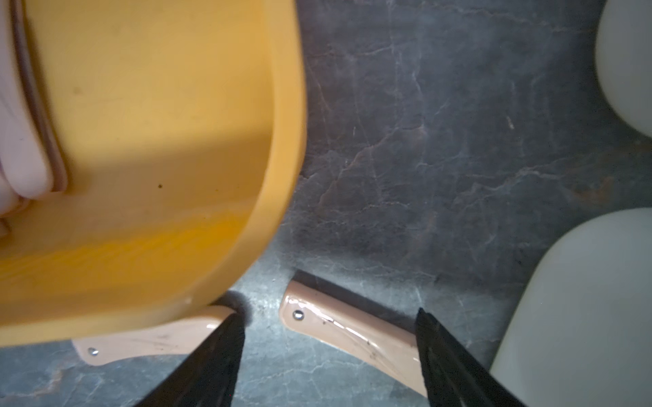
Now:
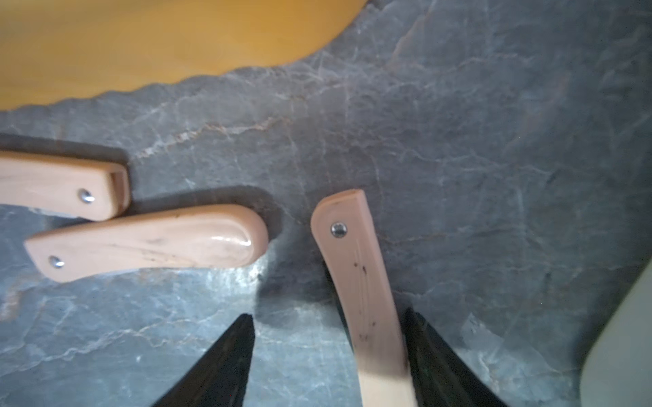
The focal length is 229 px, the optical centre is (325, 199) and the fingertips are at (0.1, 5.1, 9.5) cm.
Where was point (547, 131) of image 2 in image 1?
[428, 248]
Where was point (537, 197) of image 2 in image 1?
[429, 292]
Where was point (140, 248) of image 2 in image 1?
[153, 341]
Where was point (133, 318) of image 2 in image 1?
[147, 389]
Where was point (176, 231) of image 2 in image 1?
[177, 329]
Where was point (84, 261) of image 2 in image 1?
[112, 351]
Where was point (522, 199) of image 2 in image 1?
[419, 293]
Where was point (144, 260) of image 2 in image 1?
[155, 350]
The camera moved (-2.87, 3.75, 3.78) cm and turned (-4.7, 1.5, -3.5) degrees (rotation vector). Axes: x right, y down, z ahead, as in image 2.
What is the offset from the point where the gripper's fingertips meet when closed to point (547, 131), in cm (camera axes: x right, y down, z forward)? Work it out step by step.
Match in image 1: (428, 248)
Lens distortion: small
Corrected for the turn = (428, 248) rotated by (4.7, -1.5, 3.5) degrees = (417, 234)
Parallax in x = 417 - 547 = -130 px
Pixels from centre = 417 - 325 = 92 px
Depth = (focal length × move right - pixels from centre × move ahead) / parallax = (229 × (-2.87) - 92 × 3.78) / (-130) = (-657.23 - 347.76) / (-130) = -1004.99 / (-130) = 7.7 cm
Right of the camera ≈ 7.5 cm
Down from the camera ≈ -2.1 cm
Offset = (right, down, depth) - fingertips = (7.5, -2.1, 7.7) - (0.1, 5.1, 9.5) = (7.4, -7.2, -1.8) cm
Between the fingers? no
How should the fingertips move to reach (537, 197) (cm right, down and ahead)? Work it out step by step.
Match in image 1: (429, 292)
Lens distortion: small
Corrected for the turn = (429, 292) rotated by (4.7, -1.5, 3.5) degrees = (414, 276)
Parallax in x = 414 - 537 = -123 px
Pixels from centre = 414 - 325 = 89 px
Depth = (focal length × move right - pixels from centre × move ahead) / parallax = (229 × (-2.87) - 89 × 3.78) / (-123) = (-657.23 - 336.42) / (-123) = -993.65 / (-123) = 8.1 cm
Right of the camera = (x - centre x) × depth / focal length = (537 - 325) × 8.1 / 229 = 7.5 cm
Down from the camera = (y - centre y) × depth / focal length = (197 - 199) × 8.1 / 229 = -0.1 cm
Offset = (right, down, depth) - fingertips = (7.5, -0.1, 8.1) - (0.1, 5.1, 9.5) = (7.4, -5.2, -1.4) cm
Between the fingers? no
